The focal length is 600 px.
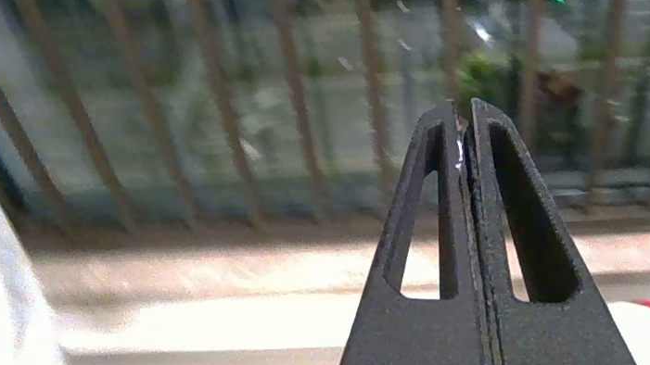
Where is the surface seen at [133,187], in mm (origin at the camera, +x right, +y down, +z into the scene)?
(-381, 7, 1304)

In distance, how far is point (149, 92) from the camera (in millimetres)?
1133

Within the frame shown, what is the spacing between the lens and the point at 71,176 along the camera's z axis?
4.301ft

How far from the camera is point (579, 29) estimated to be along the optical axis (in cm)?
93.3

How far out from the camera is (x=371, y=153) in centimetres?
116.0

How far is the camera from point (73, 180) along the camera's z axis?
4.324ft

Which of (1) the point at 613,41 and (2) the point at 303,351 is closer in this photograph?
(1) the point at 613,41

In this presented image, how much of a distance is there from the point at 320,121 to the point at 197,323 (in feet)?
1.82

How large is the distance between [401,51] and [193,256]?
0.64 m

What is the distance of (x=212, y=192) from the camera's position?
1284 mm

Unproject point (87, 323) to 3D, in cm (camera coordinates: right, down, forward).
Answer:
(-51.2, 30.8, 143.7)

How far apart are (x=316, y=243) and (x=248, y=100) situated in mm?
340

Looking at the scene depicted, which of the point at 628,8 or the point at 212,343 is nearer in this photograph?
the point at 628,8

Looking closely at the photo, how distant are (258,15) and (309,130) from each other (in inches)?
9.47

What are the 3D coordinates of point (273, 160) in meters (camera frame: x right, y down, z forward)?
(-0.095, -0.045, 1.208)

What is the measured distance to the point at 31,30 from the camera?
42.80 inches

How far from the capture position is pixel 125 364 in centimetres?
151.9

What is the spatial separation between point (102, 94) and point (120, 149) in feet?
0.42

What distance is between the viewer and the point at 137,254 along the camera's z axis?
54.28 inches

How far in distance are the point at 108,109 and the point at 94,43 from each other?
5.54 inches
